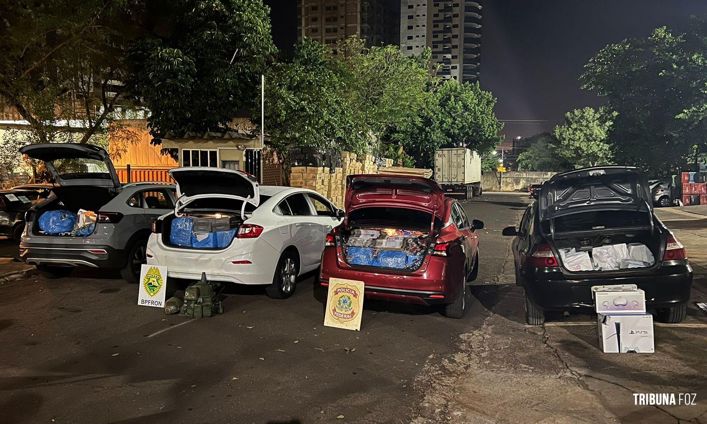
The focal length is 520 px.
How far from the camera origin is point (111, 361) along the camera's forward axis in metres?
5.13

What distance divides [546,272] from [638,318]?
1.02 meters

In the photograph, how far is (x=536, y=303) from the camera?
609 centimetres

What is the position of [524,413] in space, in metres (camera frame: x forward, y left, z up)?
(4.03, -1.34, -1.57)

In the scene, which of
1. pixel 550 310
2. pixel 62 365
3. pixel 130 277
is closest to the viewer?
pixel 62 365

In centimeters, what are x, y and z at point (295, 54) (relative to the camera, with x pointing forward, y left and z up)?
(3506, 395, 1071)

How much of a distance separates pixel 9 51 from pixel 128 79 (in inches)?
138

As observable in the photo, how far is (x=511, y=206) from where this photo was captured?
31.1 metres

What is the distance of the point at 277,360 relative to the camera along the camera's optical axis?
5.18 metres

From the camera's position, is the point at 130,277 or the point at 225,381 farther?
the point at 130,277

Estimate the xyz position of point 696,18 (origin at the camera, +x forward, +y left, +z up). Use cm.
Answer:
(2730, -1811, 1021)

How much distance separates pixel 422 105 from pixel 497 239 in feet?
83.7

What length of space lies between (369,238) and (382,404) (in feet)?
9.06

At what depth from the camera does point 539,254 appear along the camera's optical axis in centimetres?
602

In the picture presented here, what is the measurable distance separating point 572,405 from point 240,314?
13.9 feet

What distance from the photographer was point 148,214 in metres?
8.87

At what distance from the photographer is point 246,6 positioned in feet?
53.4

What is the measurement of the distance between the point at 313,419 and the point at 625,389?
106 inches

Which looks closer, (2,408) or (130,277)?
(2,408)

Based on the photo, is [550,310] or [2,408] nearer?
[2,408]

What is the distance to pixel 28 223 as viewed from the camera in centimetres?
844

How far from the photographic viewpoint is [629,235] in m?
6.26

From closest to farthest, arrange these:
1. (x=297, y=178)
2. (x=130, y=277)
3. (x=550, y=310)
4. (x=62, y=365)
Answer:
1. (x=62, y=365)
2. (x=550, y=310)
3. (x=130, y=277)
4. (x=297, y=178)
